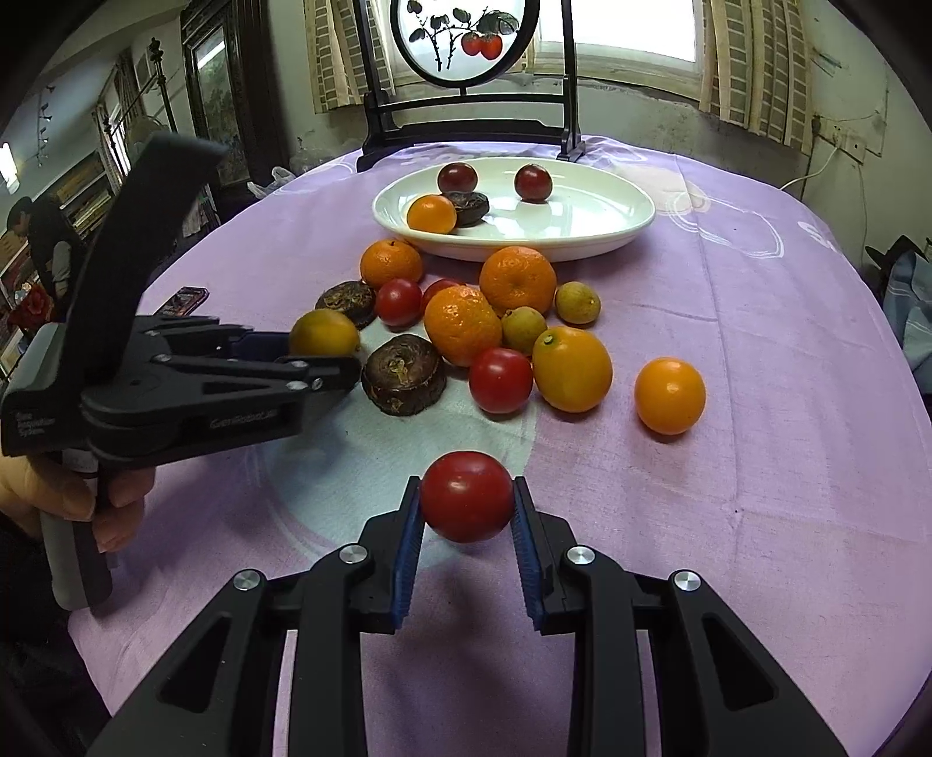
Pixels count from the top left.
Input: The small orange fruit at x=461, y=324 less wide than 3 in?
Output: Yep
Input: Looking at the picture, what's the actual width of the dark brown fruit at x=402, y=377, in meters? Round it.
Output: 0.04 m
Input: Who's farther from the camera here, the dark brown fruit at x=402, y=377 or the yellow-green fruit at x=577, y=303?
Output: The yellow-green fruit
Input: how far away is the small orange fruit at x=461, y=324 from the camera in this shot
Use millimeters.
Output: 167 mm
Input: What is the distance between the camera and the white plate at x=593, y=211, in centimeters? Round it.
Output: 30 cm
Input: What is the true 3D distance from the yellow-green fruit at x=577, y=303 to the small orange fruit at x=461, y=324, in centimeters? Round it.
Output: 7 cm
